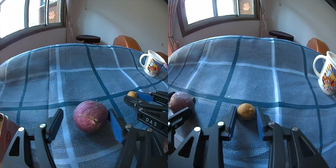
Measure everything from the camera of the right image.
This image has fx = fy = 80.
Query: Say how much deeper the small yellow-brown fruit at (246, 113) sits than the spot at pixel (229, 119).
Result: approximately 2 cm
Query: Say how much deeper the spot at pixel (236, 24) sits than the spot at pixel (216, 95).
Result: approximately 106 cm
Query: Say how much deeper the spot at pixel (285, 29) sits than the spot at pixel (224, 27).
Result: approximately 63 cm
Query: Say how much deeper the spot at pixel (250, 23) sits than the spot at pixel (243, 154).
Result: approximately 139 cm
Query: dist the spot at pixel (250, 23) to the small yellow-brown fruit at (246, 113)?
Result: approximately 201 cm
